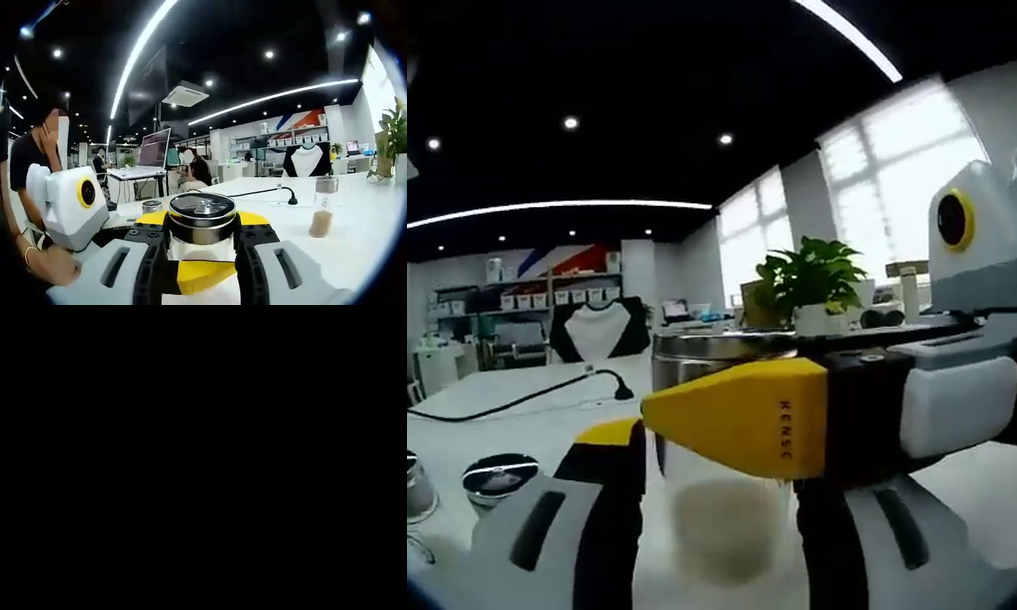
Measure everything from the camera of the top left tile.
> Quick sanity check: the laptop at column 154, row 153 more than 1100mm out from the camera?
No
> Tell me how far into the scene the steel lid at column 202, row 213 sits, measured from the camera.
Close to 90mm.
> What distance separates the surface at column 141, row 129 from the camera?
The depth is 5372mm.
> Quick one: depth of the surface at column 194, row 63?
The depth is 2398mm.
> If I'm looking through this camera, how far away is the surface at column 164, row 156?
Close to 700mm.
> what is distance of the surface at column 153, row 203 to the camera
Looks like 261mm.
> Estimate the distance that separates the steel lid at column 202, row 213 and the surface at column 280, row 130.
Around 5460mm, point to point.
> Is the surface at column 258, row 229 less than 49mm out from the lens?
No
